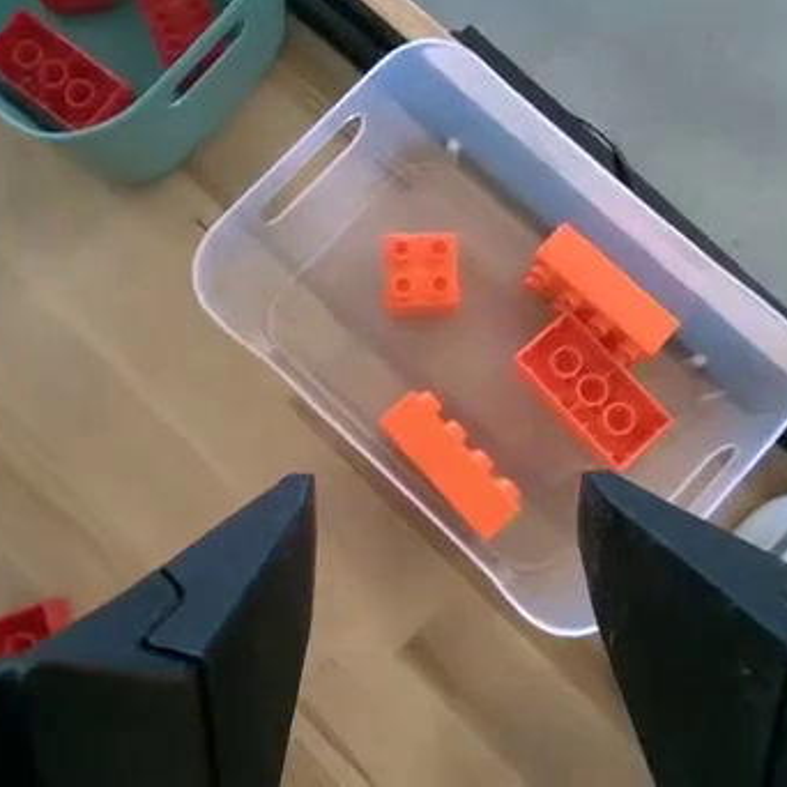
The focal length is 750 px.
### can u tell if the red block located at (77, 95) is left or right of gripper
Left

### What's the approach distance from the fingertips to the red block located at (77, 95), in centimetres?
27.3 cm

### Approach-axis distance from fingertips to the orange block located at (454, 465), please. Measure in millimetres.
173 mm

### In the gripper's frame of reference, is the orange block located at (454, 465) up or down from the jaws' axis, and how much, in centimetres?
8.4 cm down

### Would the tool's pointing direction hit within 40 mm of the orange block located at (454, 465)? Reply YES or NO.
NO

